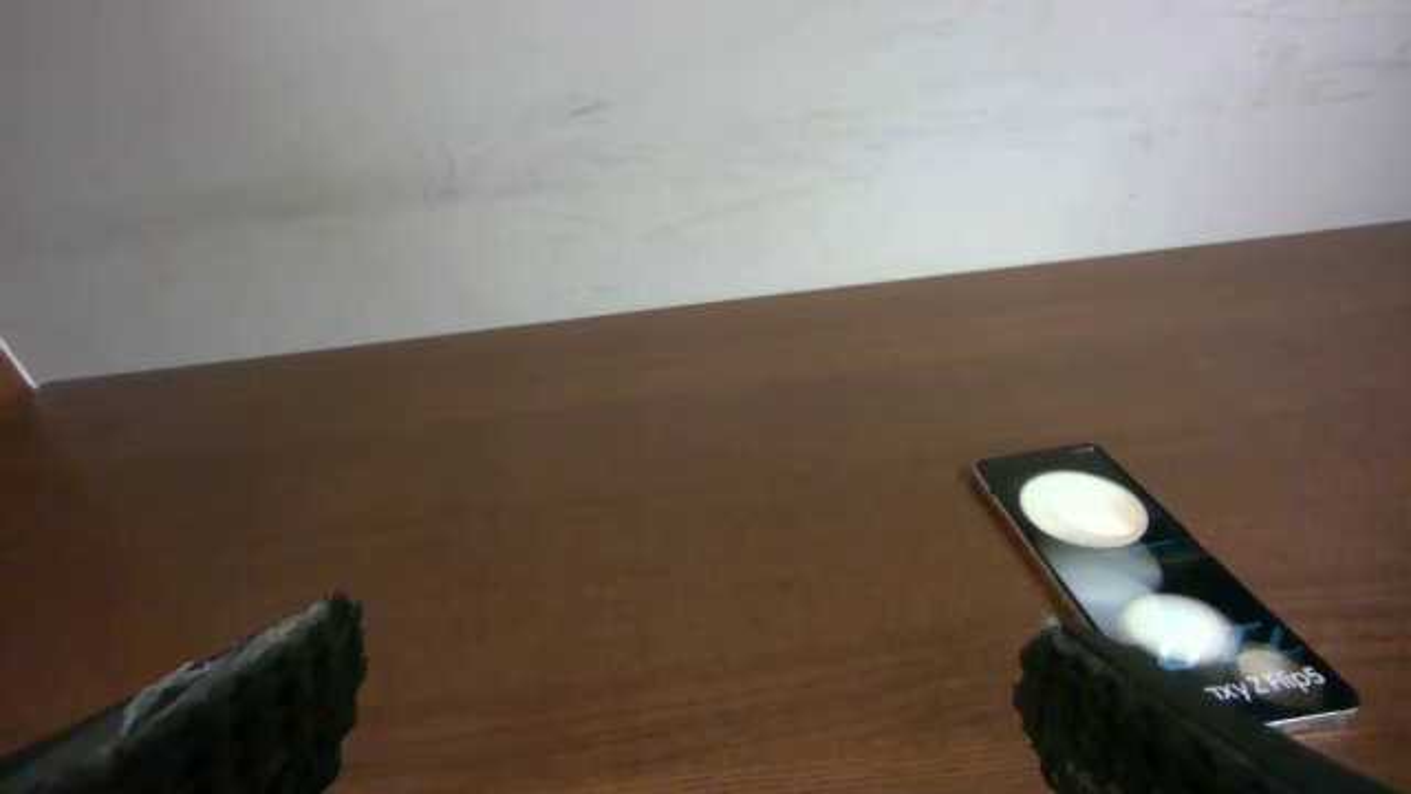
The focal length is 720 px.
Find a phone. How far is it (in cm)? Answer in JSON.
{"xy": [1143, 583], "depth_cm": 30.2}
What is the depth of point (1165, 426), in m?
0.406
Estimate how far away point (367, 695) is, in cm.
30.2
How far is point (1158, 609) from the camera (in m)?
0.289
